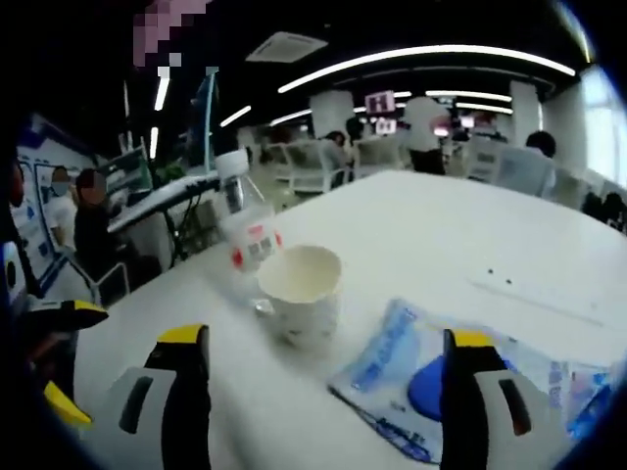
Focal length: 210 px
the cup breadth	2.1 inches.
